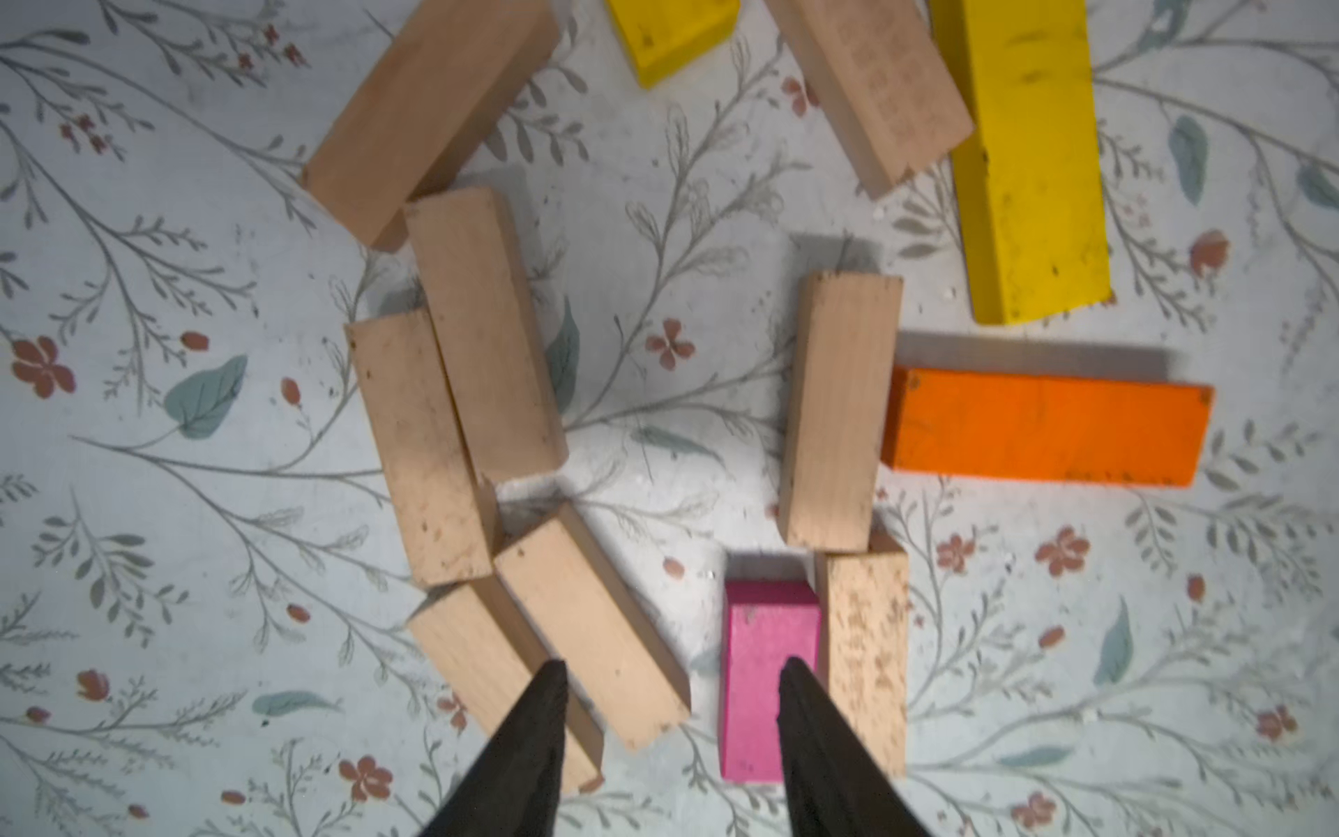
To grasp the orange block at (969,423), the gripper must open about 28 millimetres.
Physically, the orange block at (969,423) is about 89 millimetres in length.
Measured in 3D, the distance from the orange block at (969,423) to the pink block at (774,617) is 77 millimetres.
